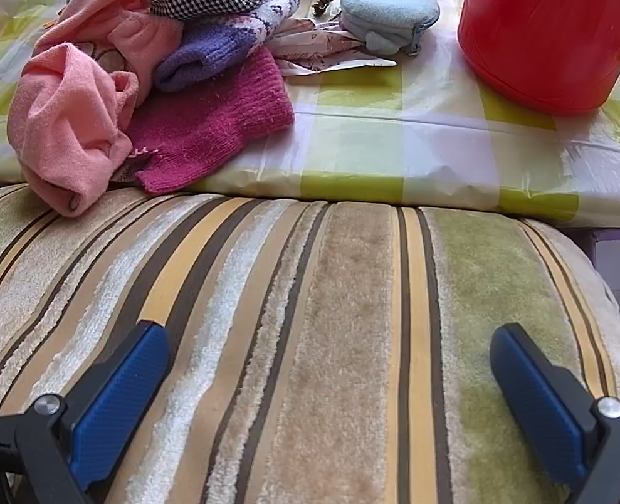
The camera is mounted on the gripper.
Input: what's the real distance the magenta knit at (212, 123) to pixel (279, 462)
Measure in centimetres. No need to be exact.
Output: Approximately 19 centimetres.
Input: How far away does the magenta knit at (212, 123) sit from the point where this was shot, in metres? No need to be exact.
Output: Approximately 0.21 metres.
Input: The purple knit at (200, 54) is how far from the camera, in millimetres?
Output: The depth is 195 millimetres.
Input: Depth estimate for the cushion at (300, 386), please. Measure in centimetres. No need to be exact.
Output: Roughly 10 centimetres from the viewpoint.
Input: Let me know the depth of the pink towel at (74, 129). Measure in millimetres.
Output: 148 millimetres from the camera.
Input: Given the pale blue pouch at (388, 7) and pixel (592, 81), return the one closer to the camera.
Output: The nearer one is pixel (592, 81).
